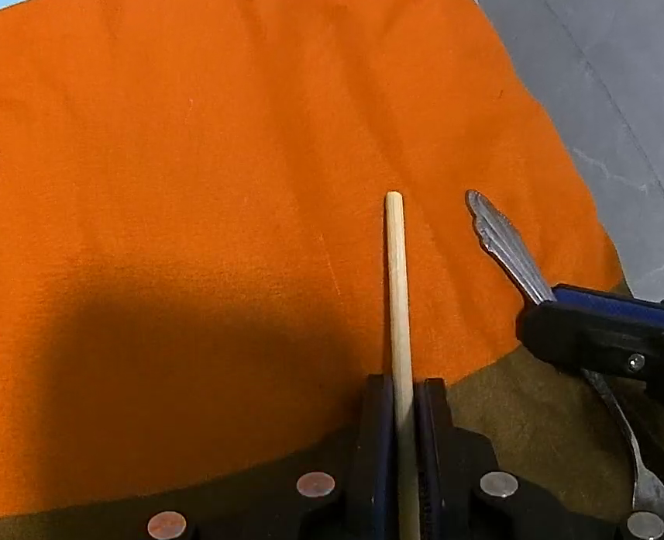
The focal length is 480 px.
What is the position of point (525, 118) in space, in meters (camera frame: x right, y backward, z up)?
(0.081, -0.184, 0.065)

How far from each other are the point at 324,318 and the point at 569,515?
75 millimetres

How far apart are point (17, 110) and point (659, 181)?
682 millimetres

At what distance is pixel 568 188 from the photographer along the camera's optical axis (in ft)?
0.593

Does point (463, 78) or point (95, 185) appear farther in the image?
point (463, 78)

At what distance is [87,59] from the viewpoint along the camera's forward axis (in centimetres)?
12.1

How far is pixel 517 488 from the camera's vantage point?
0.234 ft

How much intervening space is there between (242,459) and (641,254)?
0.671m

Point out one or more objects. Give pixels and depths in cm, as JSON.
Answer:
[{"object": "pale wooden chopstick", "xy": [400, 322], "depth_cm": 12.3}, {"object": "cloth", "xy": [140, 136], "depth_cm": 12.0}]

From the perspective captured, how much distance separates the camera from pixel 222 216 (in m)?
0.121

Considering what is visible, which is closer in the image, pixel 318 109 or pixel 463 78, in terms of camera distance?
pixel 318 109

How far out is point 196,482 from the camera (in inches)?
3.74

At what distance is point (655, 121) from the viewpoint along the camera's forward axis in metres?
0.514

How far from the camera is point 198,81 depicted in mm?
132

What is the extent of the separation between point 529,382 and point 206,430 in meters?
0.094

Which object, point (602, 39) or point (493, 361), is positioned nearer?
point (493, 361)

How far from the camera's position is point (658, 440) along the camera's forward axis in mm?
138

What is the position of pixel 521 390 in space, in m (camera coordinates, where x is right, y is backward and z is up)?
(0.056, -0.132, -0.036)
